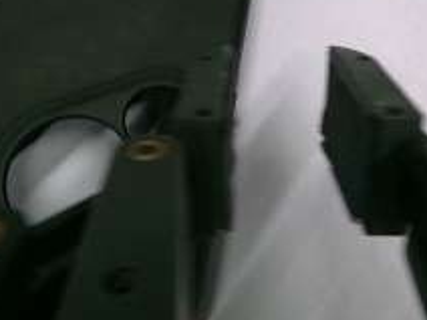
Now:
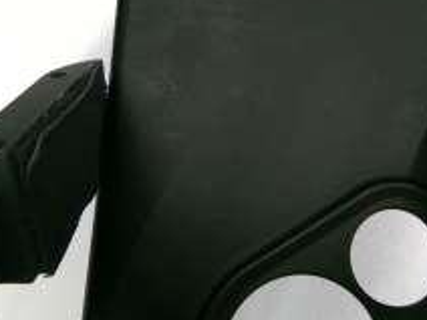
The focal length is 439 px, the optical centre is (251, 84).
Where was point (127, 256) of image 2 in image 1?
moved
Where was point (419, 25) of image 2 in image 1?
moved
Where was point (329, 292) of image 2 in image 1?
hidden
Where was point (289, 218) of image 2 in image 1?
moved
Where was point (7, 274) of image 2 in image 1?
on the gripper
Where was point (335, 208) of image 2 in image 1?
moved
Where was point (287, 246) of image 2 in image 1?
moved
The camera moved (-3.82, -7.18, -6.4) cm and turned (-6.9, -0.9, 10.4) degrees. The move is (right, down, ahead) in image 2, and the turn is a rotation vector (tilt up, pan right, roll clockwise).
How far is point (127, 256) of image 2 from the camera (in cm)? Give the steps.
In image 1: it moved, so can't triangulate
Depth ~ 8.0 cm
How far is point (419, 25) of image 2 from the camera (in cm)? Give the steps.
In image 1: it moved, so can't triangulate
Depth ~ 9.2 cm
